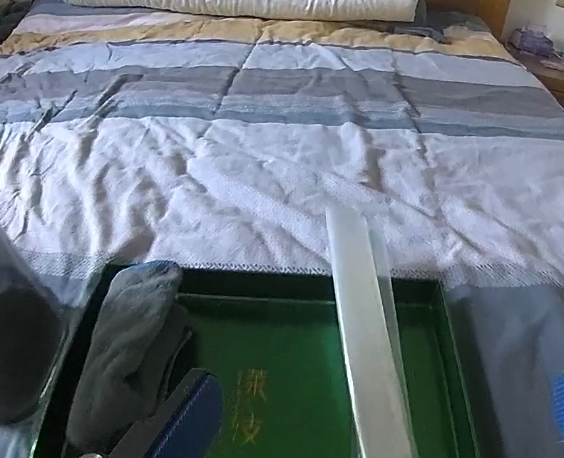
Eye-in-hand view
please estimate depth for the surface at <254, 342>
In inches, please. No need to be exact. Its depth is about 14 in.
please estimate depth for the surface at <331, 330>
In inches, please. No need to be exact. Its depth is about 14 in.
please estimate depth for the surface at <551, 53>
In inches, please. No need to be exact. Its depth is about 56 in.
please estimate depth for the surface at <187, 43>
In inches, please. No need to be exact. Its depth is about 40 in.
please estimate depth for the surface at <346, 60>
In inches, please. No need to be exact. Its depth is about 36 in.
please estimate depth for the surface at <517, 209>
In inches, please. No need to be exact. Its depth is about 19 in.
